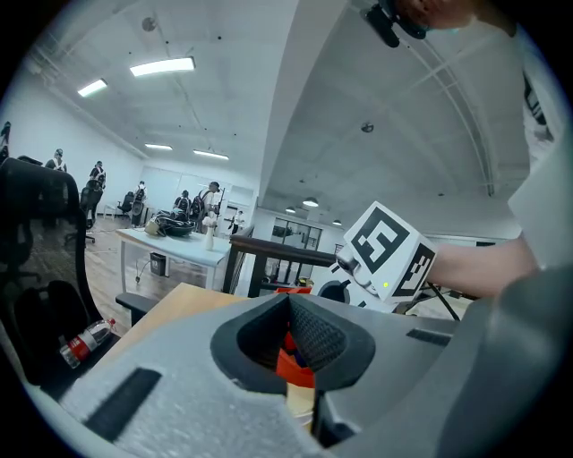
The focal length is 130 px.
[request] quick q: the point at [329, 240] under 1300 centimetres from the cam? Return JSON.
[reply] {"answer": true}
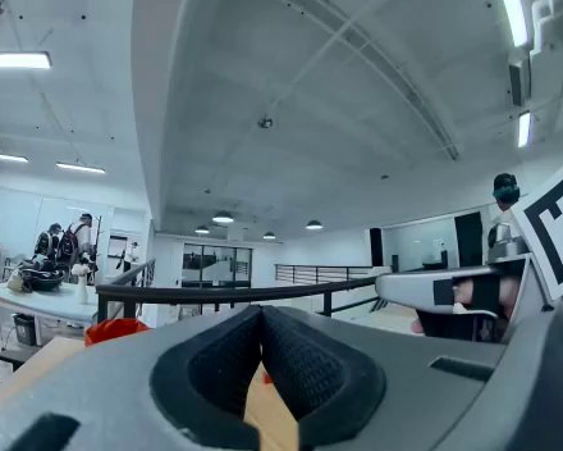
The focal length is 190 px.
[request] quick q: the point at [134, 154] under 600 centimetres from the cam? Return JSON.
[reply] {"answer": true}
